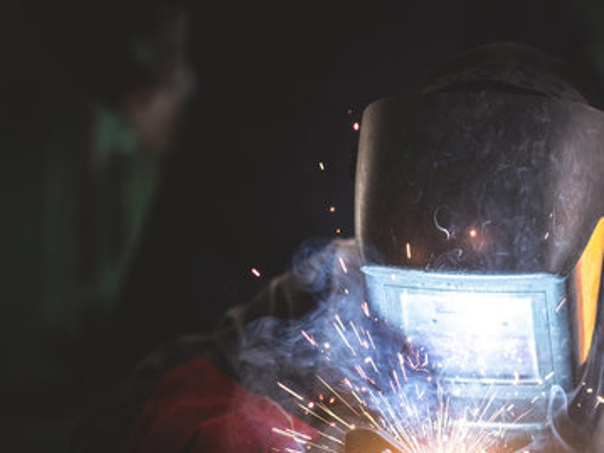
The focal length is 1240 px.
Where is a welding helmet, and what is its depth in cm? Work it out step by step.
Pixel: (497, 229)
Edges: (466, 54), (537, 425)
Span in pixels = √((537 − 466)² + (425 − 54)²) = 378 px
Physical span ≈ 30.6 cm
Depth = focal length × physical span / span in pixels = 1240 × 30.6 / 378 = 100.4 cm
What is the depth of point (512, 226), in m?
0.988
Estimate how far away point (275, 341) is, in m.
1.289
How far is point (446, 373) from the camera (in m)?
1.009
